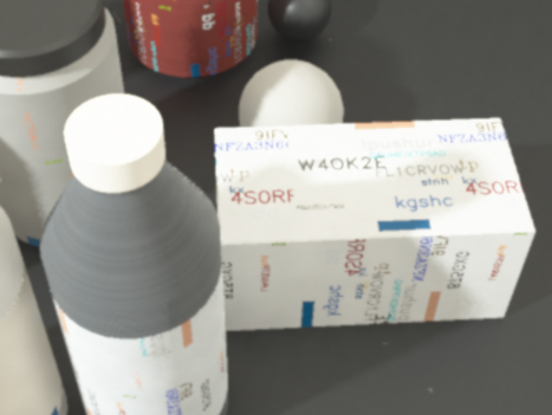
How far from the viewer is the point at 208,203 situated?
0.336 m

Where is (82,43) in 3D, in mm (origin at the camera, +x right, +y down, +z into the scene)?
(-81, -69, 389)

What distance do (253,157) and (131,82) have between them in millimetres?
160

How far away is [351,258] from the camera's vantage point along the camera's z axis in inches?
16.26

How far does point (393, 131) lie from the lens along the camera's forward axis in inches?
17.33

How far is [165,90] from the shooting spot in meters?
0.555

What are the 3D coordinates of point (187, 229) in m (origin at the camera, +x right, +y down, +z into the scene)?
(-0.030, 0.007, 0.314)

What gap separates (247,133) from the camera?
0.438 meters

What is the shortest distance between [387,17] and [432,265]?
23.4cm

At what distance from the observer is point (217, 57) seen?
0.547 meters

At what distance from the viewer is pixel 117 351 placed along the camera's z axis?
1.095 ft

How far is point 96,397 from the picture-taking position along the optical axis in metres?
0.372
